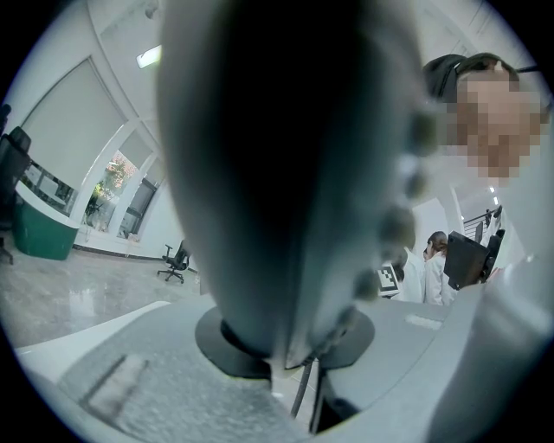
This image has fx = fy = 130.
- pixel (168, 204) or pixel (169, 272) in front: pixel (169, 272)
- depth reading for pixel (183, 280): 2.58 meters
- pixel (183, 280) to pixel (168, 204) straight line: 2.24 meters
